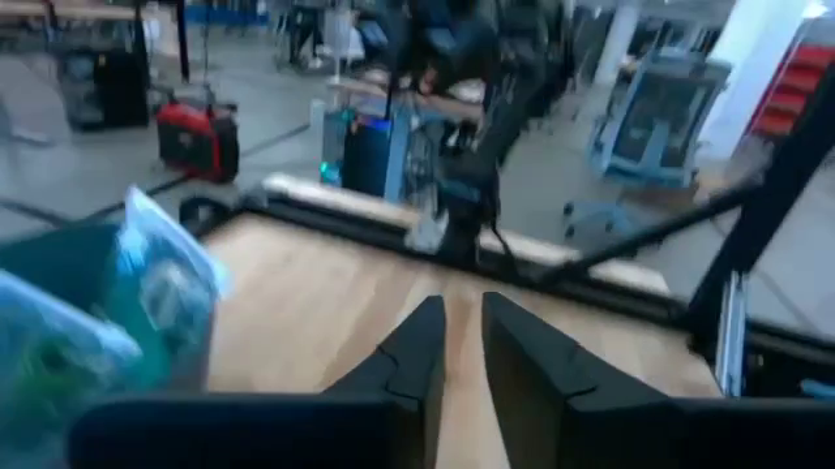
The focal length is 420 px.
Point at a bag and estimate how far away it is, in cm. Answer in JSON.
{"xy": [196, 123], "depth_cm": 247.2}
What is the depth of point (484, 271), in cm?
65.9
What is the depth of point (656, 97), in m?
2.432
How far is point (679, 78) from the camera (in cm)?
235.7
